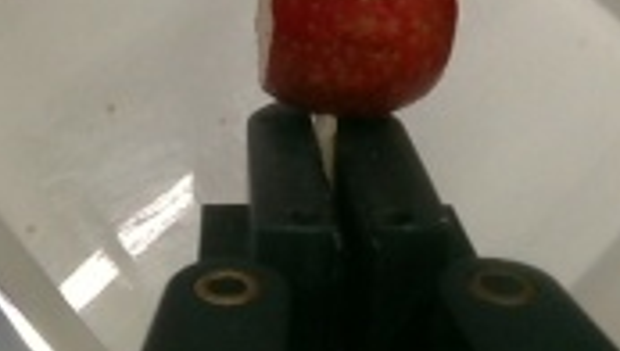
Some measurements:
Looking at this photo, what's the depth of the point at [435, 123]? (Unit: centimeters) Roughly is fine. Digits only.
17

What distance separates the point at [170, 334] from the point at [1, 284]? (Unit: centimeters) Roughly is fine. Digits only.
7

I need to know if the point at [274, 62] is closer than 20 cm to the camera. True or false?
True

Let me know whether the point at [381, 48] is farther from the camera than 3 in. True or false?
True

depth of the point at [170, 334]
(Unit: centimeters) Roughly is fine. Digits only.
7

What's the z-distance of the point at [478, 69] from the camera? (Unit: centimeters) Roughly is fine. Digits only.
17

